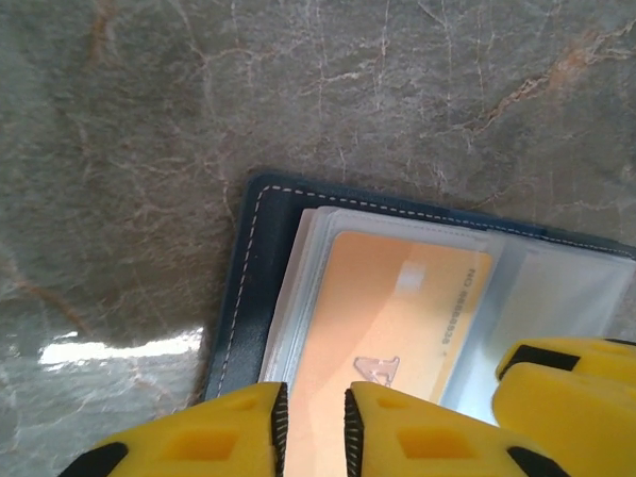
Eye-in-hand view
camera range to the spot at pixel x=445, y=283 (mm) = 120
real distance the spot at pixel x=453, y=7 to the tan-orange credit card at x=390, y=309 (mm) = 78
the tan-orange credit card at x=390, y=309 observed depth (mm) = 115
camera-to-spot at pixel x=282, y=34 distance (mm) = 91
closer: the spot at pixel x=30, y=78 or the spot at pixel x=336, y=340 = spot at pixel x=30, y=78
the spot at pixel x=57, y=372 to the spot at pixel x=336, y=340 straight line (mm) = 68
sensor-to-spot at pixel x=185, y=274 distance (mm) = 100
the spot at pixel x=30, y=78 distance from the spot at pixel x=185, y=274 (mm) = 50
